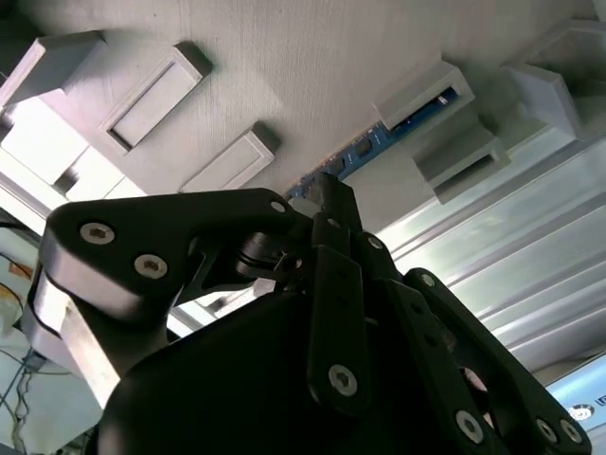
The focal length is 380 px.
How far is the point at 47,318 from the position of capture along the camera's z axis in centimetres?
8.2

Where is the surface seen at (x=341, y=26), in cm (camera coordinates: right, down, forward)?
(1.7, -8.5, 16.0)

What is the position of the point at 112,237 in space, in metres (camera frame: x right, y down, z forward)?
(-0.041, 0.003, 0.080)

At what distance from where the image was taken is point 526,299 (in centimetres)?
24.5

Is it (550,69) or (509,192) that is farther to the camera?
(509,192)

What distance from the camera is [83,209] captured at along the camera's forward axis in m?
0.08

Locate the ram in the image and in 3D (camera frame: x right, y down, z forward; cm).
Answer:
(398,128), at (4.1, -4.1, 16.1)

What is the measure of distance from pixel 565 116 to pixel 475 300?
0.14m

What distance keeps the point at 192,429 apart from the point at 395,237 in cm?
18.3

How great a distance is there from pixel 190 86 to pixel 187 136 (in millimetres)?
29

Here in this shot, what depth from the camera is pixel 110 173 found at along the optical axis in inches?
8.22

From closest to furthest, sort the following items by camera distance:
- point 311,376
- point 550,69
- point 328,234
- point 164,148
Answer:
point 311,376 < point 328,234 < point 550,69 < point 164,148

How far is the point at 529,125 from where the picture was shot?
184 mm

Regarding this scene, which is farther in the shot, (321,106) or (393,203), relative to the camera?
(393,203)

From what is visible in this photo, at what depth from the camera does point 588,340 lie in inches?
10.35

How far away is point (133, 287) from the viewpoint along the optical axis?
7.2cm

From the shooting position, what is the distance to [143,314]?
74mm

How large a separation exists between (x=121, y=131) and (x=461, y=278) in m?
0.21
